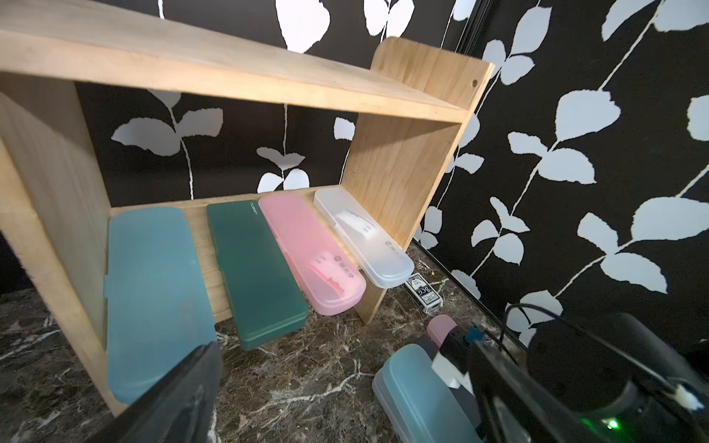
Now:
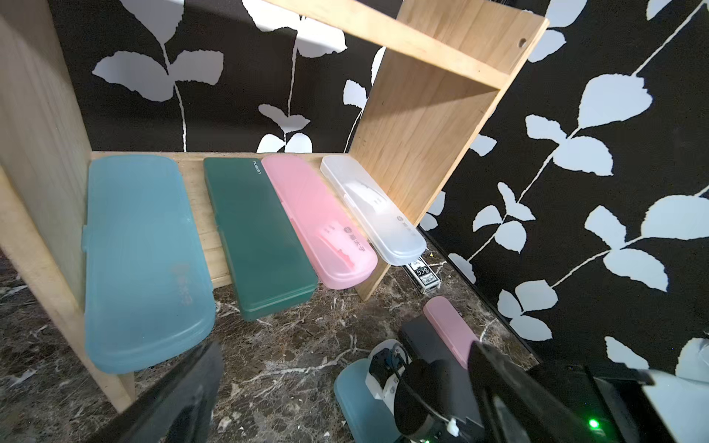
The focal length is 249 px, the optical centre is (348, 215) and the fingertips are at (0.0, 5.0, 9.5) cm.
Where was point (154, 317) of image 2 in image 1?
[163, 351]
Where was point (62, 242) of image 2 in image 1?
[89, 292]
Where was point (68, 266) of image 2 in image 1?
[94, 312]
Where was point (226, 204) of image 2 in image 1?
[226, 245]
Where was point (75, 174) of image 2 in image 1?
[98, 231]
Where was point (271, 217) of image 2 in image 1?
[267, 253]
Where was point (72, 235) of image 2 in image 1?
[96, 285]
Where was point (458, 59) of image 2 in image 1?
[413, 107]
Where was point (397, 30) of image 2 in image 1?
[352, 96]
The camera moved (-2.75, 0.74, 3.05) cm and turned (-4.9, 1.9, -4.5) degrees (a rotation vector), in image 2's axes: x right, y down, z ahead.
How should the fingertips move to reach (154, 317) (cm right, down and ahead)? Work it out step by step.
Same point in image 1: (163, 351)
Lens distortion: small
Corrected for the turn = (163, 351) rotated by (4.9, -1.9, 4.5) degrees = (148, 313)
Disparity in x = 148 - 154 = -6 px, too small to triangulate
Depth: about 17.4 cm
Right of the camera: about -13.6 cm
Down from the camera: about 6.7 cm
From the fingertips = (right, down, depth) - fingertips = (-13.6, 6.7, 17.4) - (0.0, 5.0, 9.5) = (-13.6, 1.7, 7.9) cm
Is that point where the fingertips would close? no
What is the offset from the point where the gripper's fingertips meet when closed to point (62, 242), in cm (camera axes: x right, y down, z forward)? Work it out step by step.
Same point in image 1: (89, 292)
Lens distortion: small
Corrected for the turn = (89, 292) rotated by (4.9, -1.9, 4.5) degrees = (72, 251)
Disparity in x = 72 - 62 = 10 px
Pixels from centre = 72 - 348 = -276 px
Depth = (focal length * move right - pixels from centre * move ahead) / disparity = (249 * (-2.75) - (-276) * 3.05) / 10 = (-684.75 - (-841.8)) / 10 = 157.05 / 10 = 15.7 cm
Right of the camera = (x - centre x) * depth / focal length = (62 - 348) * 15.7 / 249 = -18.0 cm
Down from the camera = (y - centre y) * depth / focal length = (242 - 215) * 15.7 / 249 = 1.7 cm
From the fingertips = (right, down, depth) - fingertips = (-18.0, 1.7, 15.7) - (0.0, 5.0, 9.5) = (-18.0, -3.3, 6.2) cm
Is that point where the fingertips would close? no
